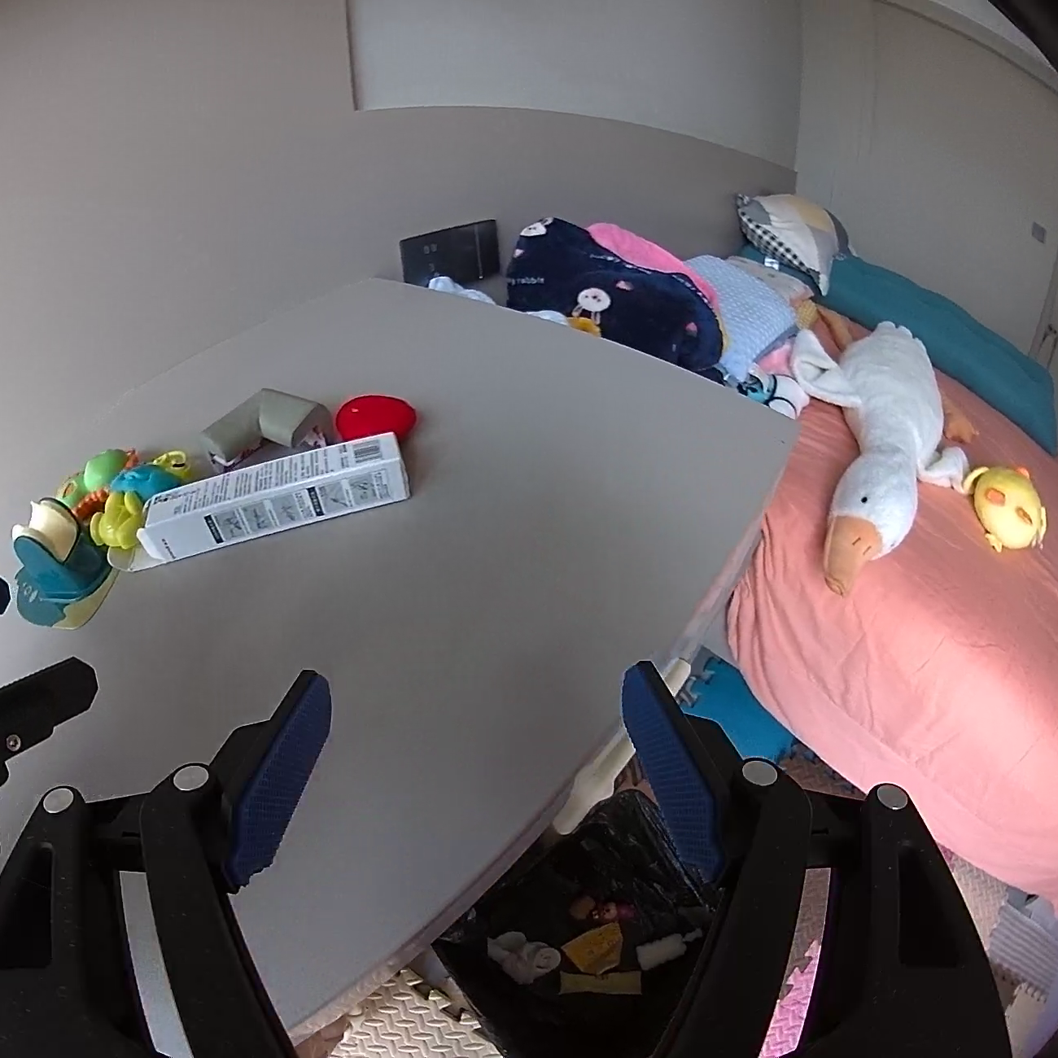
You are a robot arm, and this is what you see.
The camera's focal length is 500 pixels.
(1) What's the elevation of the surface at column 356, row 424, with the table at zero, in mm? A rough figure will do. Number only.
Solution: 21
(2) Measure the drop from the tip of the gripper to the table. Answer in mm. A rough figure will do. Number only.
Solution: 53
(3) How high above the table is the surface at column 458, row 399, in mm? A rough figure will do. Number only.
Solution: 0
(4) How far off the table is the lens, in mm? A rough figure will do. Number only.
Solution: 173
